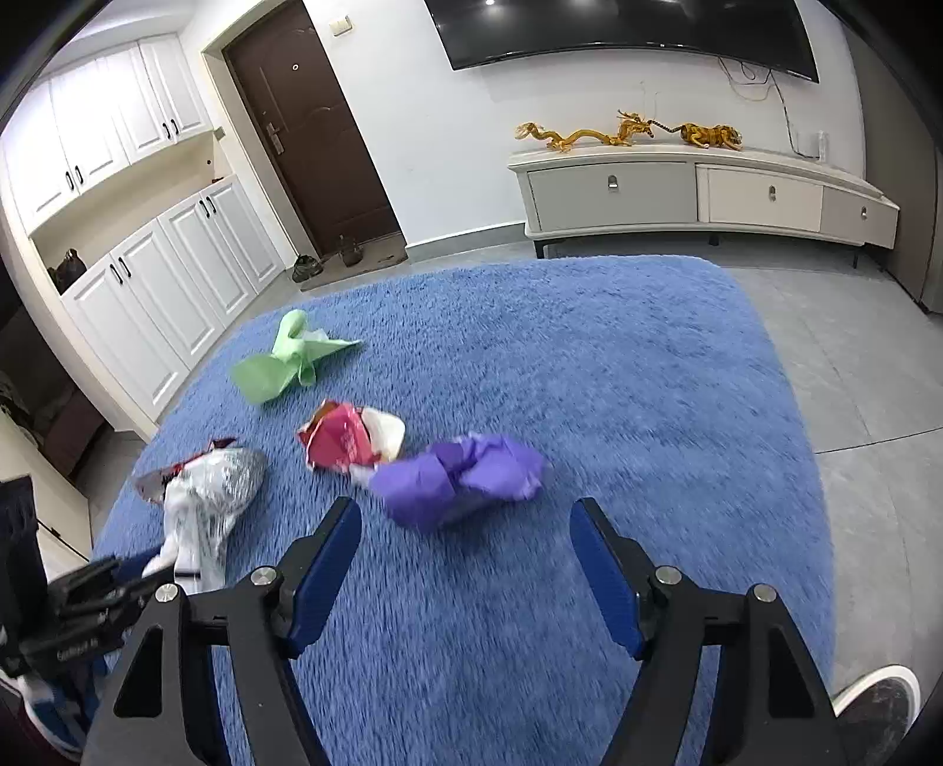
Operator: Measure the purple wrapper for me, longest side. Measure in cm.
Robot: 6.5 centimetres.
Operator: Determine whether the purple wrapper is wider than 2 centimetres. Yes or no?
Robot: Yes.
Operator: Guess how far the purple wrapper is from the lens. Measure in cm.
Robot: 13.6 centimetres.
